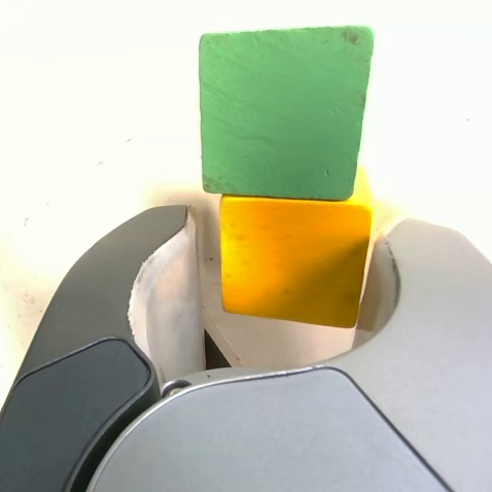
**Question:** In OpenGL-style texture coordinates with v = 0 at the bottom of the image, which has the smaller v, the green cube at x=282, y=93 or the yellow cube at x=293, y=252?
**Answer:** The yellow cube

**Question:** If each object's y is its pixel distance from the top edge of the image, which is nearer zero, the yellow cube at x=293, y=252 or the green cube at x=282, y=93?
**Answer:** The green cube

